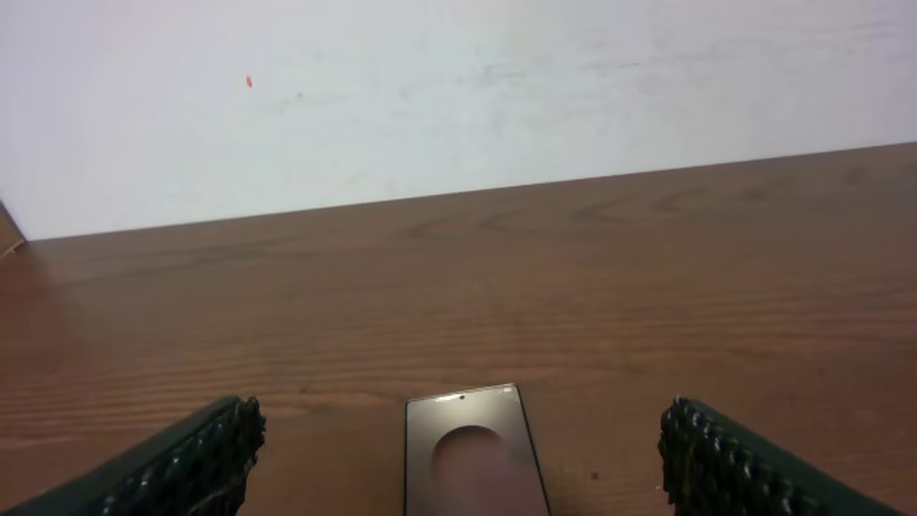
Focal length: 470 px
Q: depth from camera for the phone
Roughly is fine. Write numbers in words.
A: Eleven inches
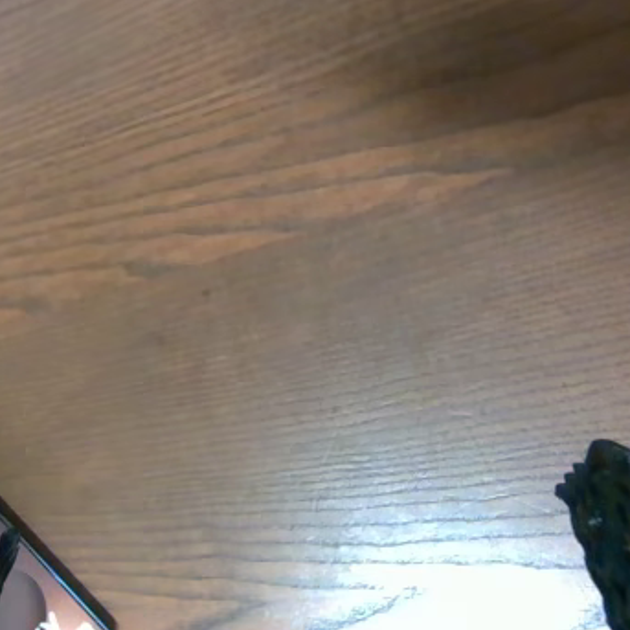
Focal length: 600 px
Q: depth from camera for the phone
Roughly is fine. Write numbers in words.
A: Fourteen inches
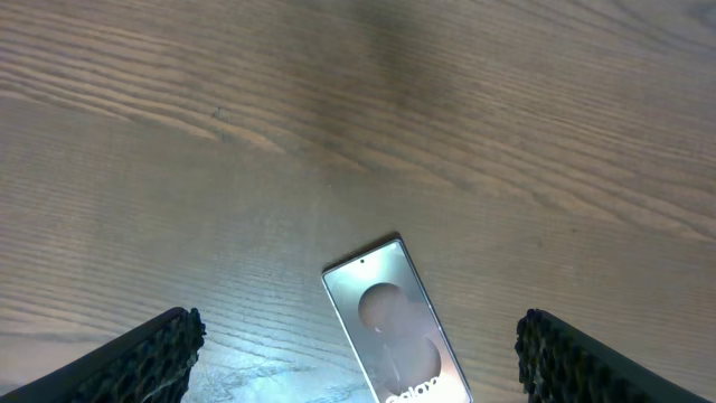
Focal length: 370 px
Q: depth from camera for the phone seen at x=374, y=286
Roughly is fine. Write numbers in words.
A: Thirteen inches
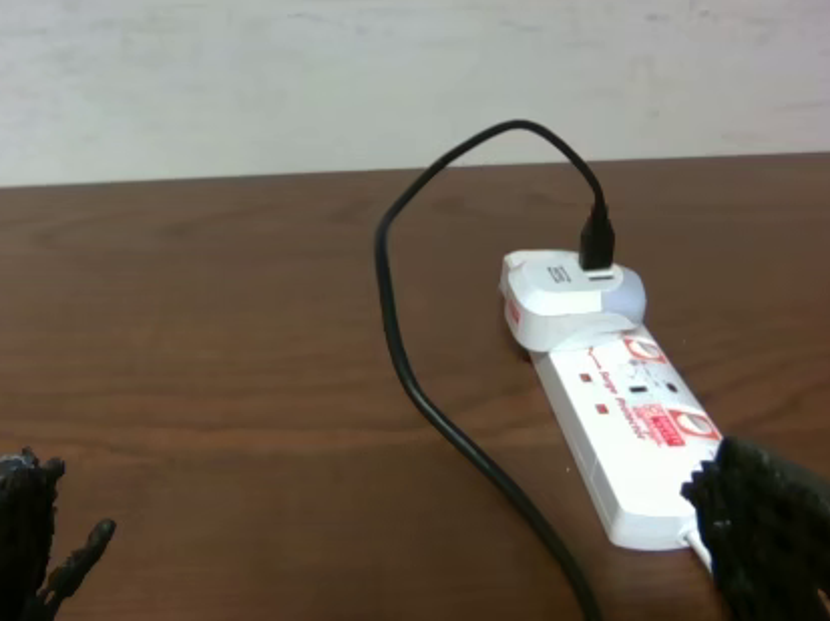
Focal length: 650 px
Q: depth from camera for the white plug seen at x=642, y=435
Roughly is fine. Write numbers in words.
A: Twelve inches
